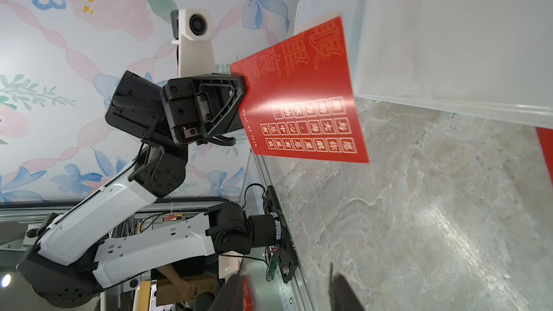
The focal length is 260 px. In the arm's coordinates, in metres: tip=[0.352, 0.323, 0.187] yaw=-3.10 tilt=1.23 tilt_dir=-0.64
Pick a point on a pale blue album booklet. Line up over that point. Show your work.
Pale blue album booklet: at (495, 32)
Where the gripper would land: (534, 248)
Offset right in the image ≈ -0.003 m
Offset up in the image ≈ 0.143 m
Image right, in the arm's axes = (cos(yaw), sin(yaw)) = (cos(-3.10), sin(-3.10)) = (-0.999, -0.042)
Image up, in the arm's axes = (-sin(yaw), cos(yaw)) = (0.042, -0.999)
Move = offset right × image right + offset up × image up = -0.003 × (-0.999, -0.042) + 0.143 × (0.042, -0.999) = (0.009, -0.143) m
Goal = tip + move = (0.352, 0.323) + (0.009, -0.143) = (0.361, 0.180) m
Distance to move = √(0.009² + (-0.143)²) = 0.143 m
Lined up already (within 0.02 m)? 0.143 ≥ 0.02, so no
